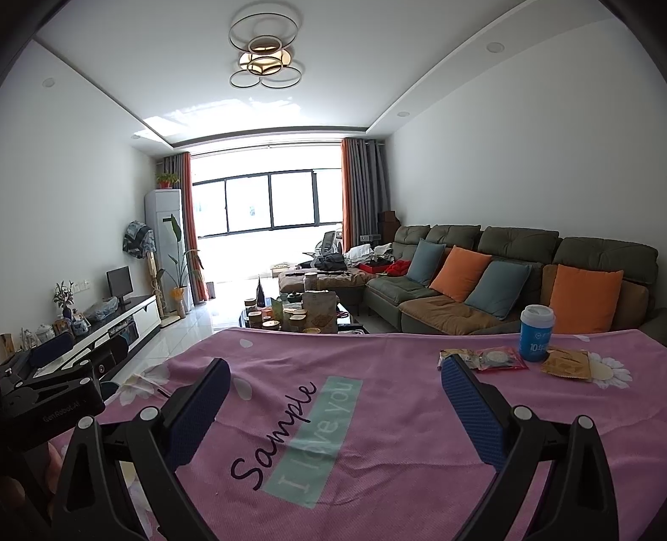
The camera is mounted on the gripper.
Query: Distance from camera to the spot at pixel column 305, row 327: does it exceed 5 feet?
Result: no
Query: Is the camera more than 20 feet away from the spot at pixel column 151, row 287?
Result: no
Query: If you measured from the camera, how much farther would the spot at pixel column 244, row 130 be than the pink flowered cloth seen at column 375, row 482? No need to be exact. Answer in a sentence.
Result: Seen from the camera, the spot at pixel column 244, row 130 lies further off than the pink flowered cloth seen at column 375, row 482 by about 9 feet.
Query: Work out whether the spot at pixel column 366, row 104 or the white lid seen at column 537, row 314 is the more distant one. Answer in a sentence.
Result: Of the spot at pixel column 366, row 104 and the white lid seen at column 537, row 314, the one sitting further away is the spot at pixel column 366, row 104.
